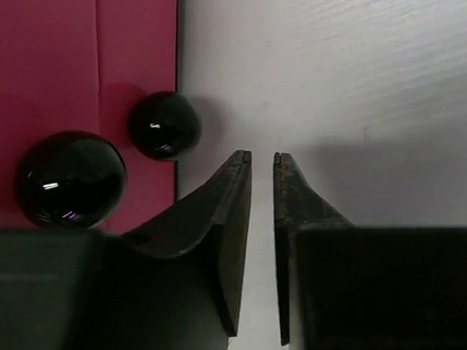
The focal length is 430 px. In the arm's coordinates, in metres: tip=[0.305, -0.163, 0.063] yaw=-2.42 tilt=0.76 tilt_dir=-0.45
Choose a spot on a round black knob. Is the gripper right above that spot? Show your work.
Round black knob: at (71, 177)
Where the gripper would land: (305, 129)
Error right in the picture ≈ -0.040 m
Error up in the picture ≈ 0.005 m (measured in the arm's xy plane; from this camera angle, the point appears below the landing spot)
Picture right, in the arm's axes = (cos(yaw), sin(yaw)) = (cos(-2.42), sin(-2.42)) = (-0.751, -0.661)
Picture up, in the arm's axes = (-sin(yaw), cos(yaw)) = (0.661, -0.751)
Move = error right * picture right + error up * picture up = -0.040 * (-0.751, -0.661) + 0.005 * (0.661, -0.751) = (0.033, 0.023) m
Target = tip + move = (0.305, -0.163) + (0.033, 0.023) = (0.338, -0.140) m
Distance to move = sqrt(0.033^2 + 0.023^2) = 0.040 m
Lined up (within 0.02 m)? 0.040 >= 0.02, so no
